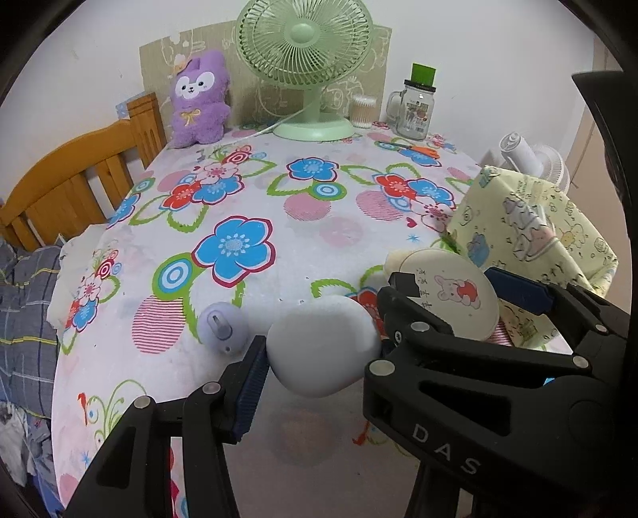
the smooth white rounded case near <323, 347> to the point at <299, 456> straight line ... 84 millimetres.
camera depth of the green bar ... Green bar not found.
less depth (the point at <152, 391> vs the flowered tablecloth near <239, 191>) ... The point at <152, 391>.
